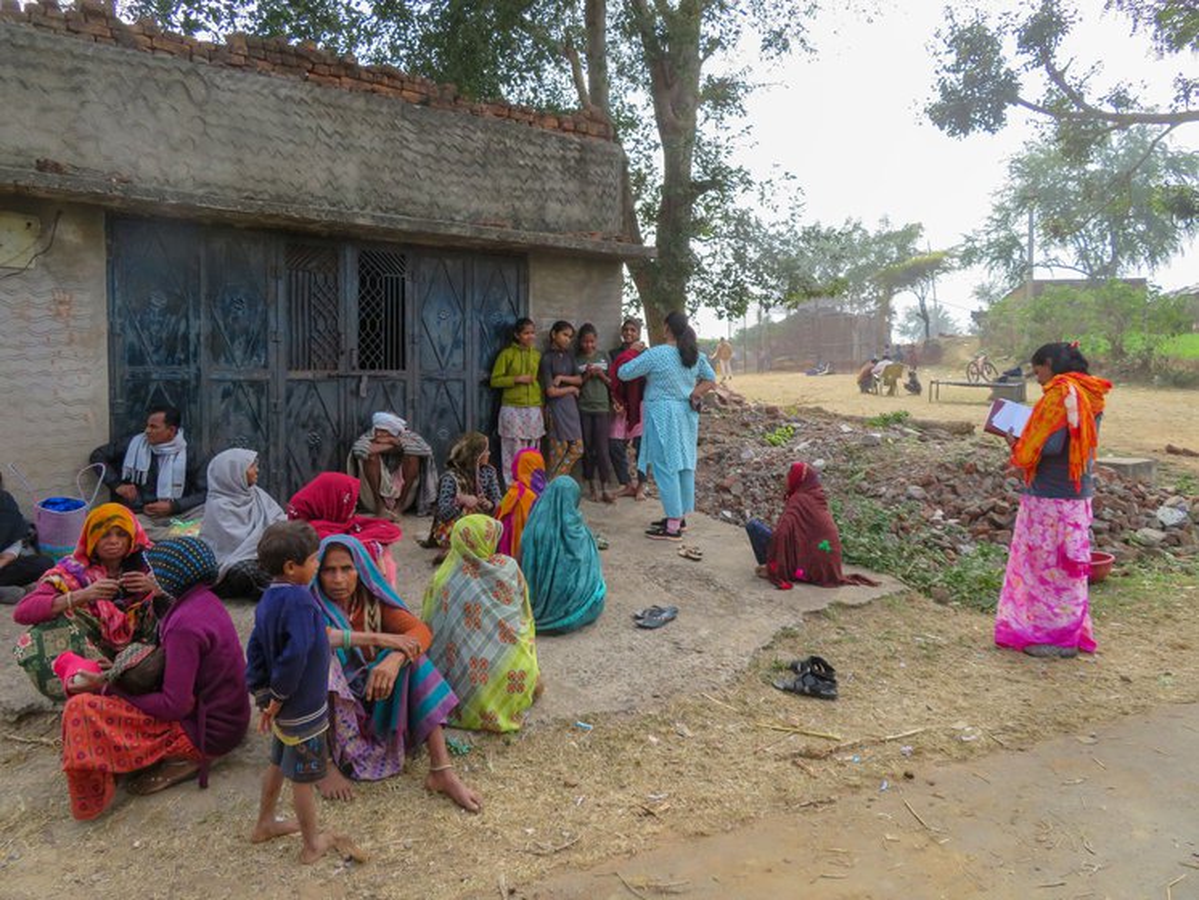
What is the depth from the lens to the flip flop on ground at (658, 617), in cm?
525.4
